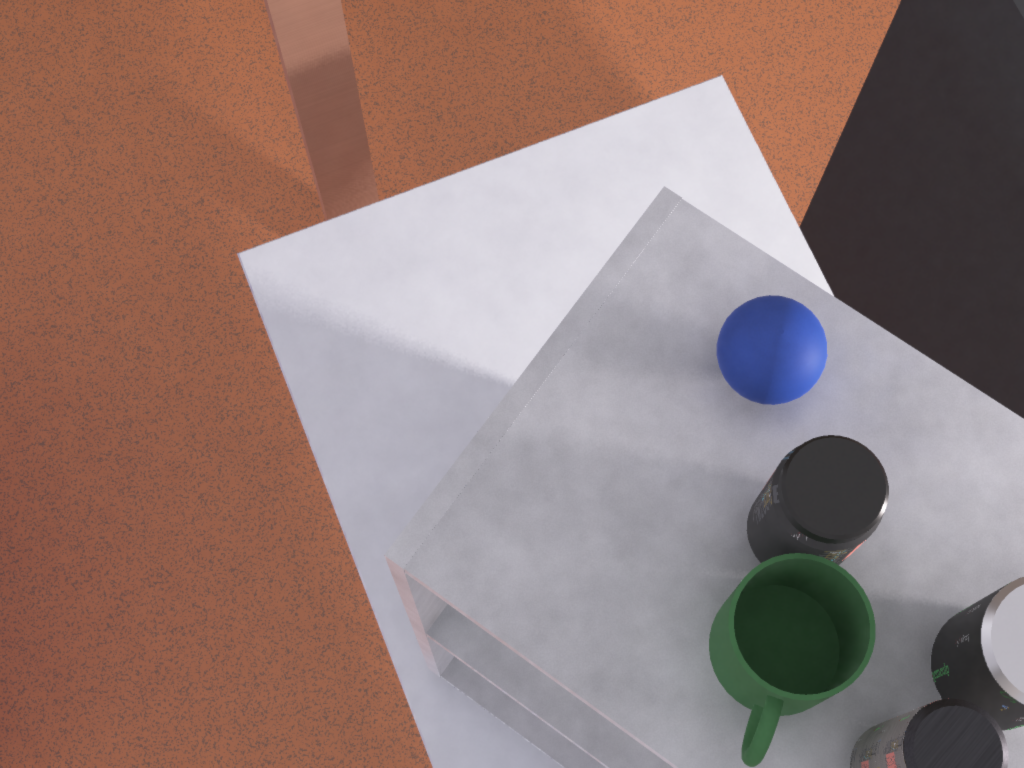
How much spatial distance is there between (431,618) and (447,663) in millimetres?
275

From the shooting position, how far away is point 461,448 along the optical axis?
4.952 feet

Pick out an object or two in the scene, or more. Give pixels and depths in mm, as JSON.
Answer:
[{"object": "jar", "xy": [819, 501], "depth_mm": 819}, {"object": "ball", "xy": [772, 350], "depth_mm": 900}]

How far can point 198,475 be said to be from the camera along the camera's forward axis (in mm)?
2371

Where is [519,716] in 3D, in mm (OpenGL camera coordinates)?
(7, -310, -1412)

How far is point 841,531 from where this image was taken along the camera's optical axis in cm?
81.4

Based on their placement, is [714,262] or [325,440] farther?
[325,440]

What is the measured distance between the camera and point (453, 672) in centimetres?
142.5

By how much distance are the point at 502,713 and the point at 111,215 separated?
1403 millimetres

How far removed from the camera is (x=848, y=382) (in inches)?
37.89

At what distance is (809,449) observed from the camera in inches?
32.58

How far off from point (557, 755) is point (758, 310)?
2.079 ft

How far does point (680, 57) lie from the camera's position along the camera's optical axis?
8.531 feet

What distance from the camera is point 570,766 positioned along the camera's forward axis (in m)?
1.40

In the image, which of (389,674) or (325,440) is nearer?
(325,440)

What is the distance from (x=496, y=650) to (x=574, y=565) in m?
0.27

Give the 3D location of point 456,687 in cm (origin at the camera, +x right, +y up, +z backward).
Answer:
(-5.2, -28.5, -142.1)

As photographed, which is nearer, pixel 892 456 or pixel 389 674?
pixel 892 456
